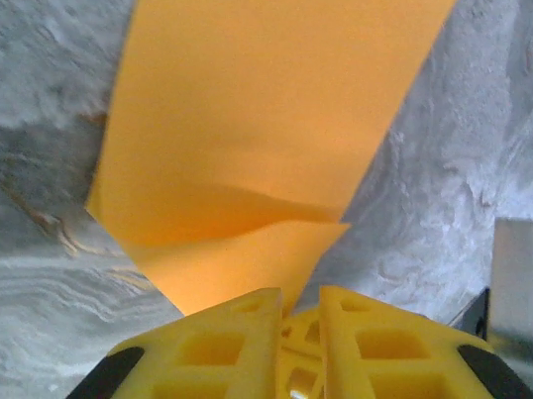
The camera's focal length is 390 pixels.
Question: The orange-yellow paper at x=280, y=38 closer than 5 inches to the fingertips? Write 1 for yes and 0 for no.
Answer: 1

